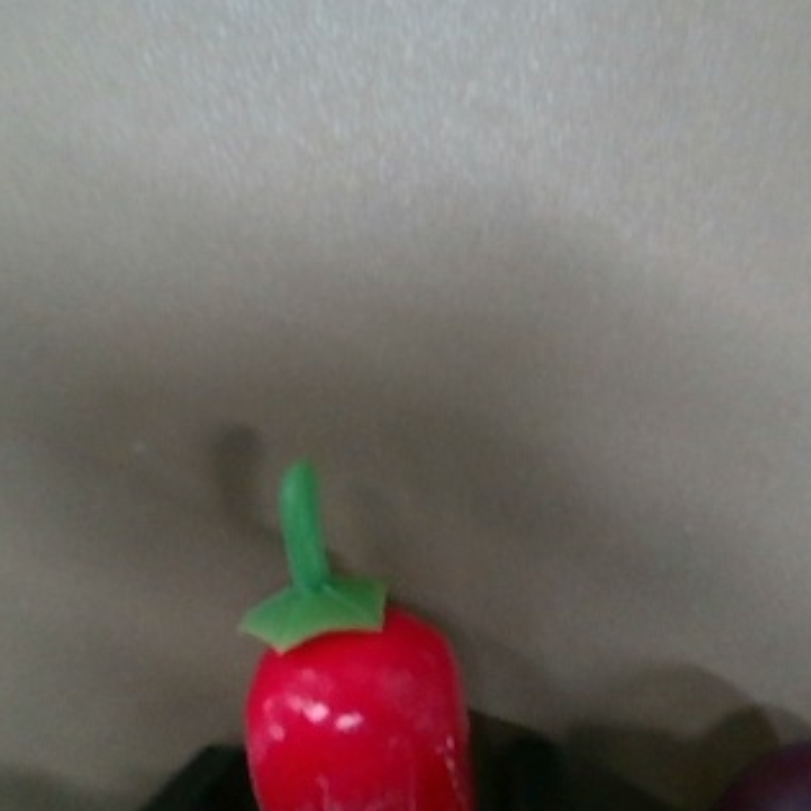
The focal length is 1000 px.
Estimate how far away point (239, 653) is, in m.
0.146
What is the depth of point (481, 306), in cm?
13.7
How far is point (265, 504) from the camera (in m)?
0.142
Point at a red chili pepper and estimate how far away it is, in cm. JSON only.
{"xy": [363, 807], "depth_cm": 12.5}
